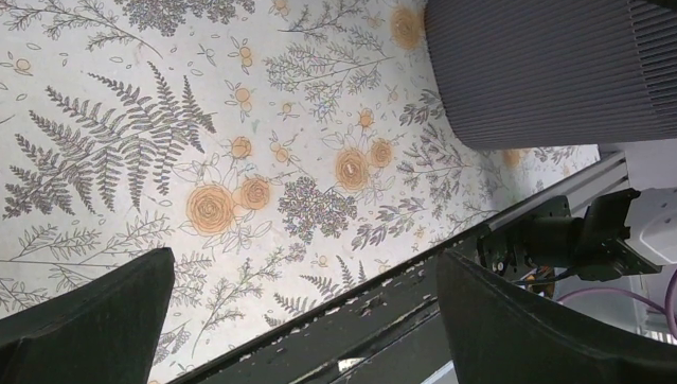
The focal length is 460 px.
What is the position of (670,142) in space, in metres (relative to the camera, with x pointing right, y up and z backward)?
(0.520, 0.077, -0.742)

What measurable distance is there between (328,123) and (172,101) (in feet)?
0.48

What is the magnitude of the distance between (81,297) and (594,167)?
2.555ft

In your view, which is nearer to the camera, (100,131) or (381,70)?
(100,131)

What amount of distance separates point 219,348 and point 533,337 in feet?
1.03

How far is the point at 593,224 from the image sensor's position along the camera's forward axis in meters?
0.51

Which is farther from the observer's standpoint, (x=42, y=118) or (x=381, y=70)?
(x=381, y=70)

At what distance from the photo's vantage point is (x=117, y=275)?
112mm

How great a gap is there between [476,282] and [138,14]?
320mm

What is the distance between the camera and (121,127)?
318 mm

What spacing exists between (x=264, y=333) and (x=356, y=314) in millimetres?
99

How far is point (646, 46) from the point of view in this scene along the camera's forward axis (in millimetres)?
350

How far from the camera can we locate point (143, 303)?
0.393 feet

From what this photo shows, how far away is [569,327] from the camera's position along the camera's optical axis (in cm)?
8.6

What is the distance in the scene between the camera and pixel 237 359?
0.36 metres

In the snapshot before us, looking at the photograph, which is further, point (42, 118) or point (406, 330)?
point (406, 330)

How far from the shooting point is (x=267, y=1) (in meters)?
0.40

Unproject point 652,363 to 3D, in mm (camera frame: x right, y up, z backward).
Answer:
(40, -22, -60)

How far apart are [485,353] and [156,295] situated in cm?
9.1

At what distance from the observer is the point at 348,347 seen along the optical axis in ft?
1.41

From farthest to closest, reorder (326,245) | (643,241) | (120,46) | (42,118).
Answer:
(643,241) → (326,245) → (120,46) → (42,118)

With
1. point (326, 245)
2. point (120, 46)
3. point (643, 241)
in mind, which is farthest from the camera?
point (643, 241)

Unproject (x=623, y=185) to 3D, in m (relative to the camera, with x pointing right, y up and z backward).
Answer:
(0.474, 0.011, -0.782)
